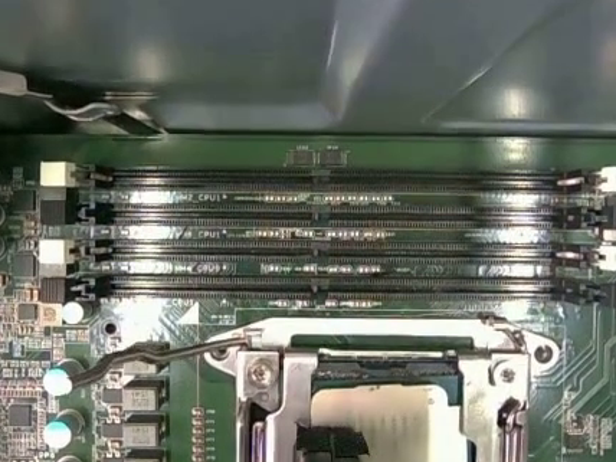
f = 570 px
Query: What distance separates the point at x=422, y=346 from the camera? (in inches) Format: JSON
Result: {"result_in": 6.5}
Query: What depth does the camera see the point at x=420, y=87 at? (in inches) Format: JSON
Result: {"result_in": 4.7}
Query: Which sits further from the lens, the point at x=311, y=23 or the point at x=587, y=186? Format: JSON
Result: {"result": "point at x=587, y=186"}
